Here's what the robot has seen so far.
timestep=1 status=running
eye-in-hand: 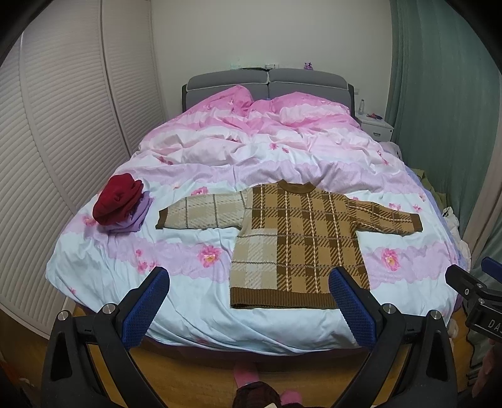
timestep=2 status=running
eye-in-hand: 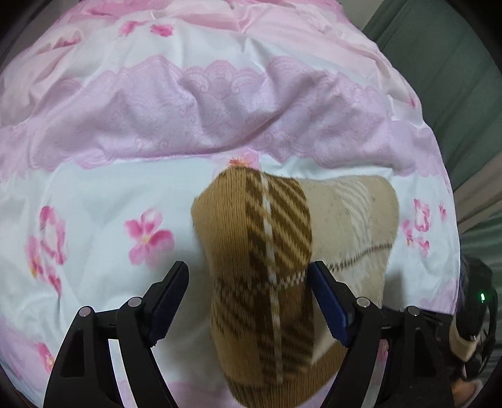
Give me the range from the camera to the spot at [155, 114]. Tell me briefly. Approximately 15.9 centimetres.
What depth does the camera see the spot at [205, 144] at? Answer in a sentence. It's about 18.9 centimetres away.
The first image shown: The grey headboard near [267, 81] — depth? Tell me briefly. Estimated at 168.3 centimetres.
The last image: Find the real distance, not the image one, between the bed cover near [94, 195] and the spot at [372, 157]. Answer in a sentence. That's roughly 33.0 centimetres.
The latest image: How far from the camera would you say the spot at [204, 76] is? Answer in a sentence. The camera is 15.2 centimetres from the spot at [204, 76].
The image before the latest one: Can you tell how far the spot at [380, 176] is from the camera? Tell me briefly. Roughly 67.7 centimetres from the viewpoint.
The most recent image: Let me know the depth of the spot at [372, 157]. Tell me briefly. Looks like 20.6 centimetres.
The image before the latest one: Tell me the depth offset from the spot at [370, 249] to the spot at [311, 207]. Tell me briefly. About 11.4 centimetres further away.
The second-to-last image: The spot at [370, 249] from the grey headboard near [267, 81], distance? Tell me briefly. 190.7 centimetres
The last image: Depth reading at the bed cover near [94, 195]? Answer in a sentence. It's roughly 15.2 centimetres from the lens.
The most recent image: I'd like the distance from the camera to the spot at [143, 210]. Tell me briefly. Depth: 16.6 centimetres.
